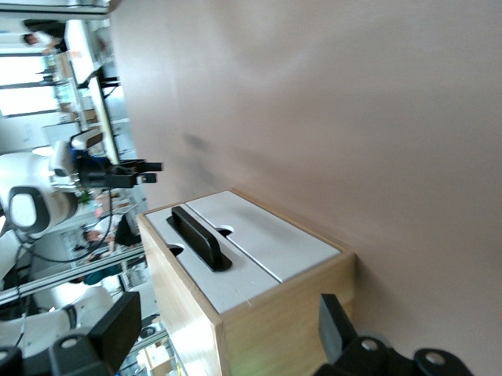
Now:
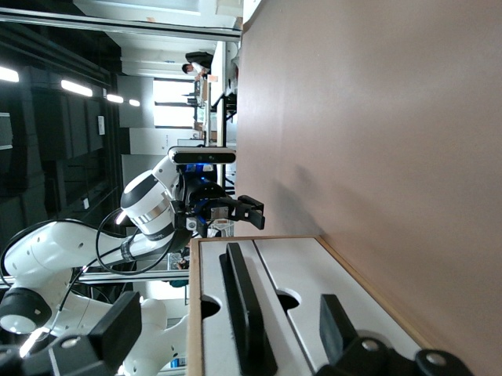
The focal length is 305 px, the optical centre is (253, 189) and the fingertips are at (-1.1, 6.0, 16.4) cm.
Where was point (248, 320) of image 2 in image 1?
[209, 244]
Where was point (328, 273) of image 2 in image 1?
[245, 210]
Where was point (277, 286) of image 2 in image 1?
[214, 225]
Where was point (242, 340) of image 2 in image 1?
[208, 256]
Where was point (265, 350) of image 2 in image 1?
[222, 257]
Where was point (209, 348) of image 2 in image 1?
[187, 267]
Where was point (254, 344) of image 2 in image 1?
[216, 256]
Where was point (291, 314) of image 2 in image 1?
[229, 237]
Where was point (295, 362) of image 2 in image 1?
[240, 258]
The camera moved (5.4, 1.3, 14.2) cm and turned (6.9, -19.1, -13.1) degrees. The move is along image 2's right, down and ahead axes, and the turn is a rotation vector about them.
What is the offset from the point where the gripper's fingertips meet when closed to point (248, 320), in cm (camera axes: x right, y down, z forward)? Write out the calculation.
Same point in image 1: (209, 244)
Lens distortion: small
Without the rotation = (209, 244) rotated by (-6.9, 19.1, 13.1) degrees = (295, 283)
Disparity in x = 295 - 248 = 47 px
Pixels from centre = 295 - 253 = 42 px
Depth = (focal length × move right - pixels from centre × move ahead) / disparity = (305 × 5.4 - 42 × 14.2) / 47 = (1647 - 596.4) / 47 = 1050.6 / 47 = 22.4 cm
Right of the camera = (x - centre x) × depth / focal length = (248 - 253) × 22.4 / 305 = -0.4 cm
Down from the camera = (y - centre y) × depth / focal length = (320 - 189) × 22.4 / 305 = 9.6 cm
Offset = (right, down, depth) - fingertips = (-0.4, 9.6, 22.4) - (-1.1, 6.0, 16.4) = (0.7, 3.6, 6.0) cm
Would closing now pinch that exact spot? no
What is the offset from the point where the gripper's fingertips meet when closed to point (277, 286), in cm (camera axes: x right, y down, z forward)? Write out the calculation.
Same point in image 1: (214, 225)
Lens distortion: small
Without the rotation = (214, 225) rotated by (-6.9, 19.1, 13.1) degrees = (304, 265)
Disparity in x = 304 - 277 = 27 px
Pixels from centre = 304 - 253 = 51 px
Depth = (focal length × move right - pixels from centre × move ahead) / disparity = (305 × 5.4 - 51 × 14.2) / 27 = (1647 - 724.2) / 27 = 922.8 / 27 = 34.2 cm
Right of the camera = (x - centre x) × depth / focal length = (277 - 253) × 34.2 / 305 = 2.7 cm
Down from the camera = (y - centre y) × depth / focal length = (286 - 189) × 34.2 / 305 = 10.9 cm
Offset = (right, down, depth) - fingertips = (2.7, 10.9, 34.2) - (-1.1, 6.0, 16.4) = (3.8, 4.9, 17.8) cm
Would closing now pinch that exact spot? no
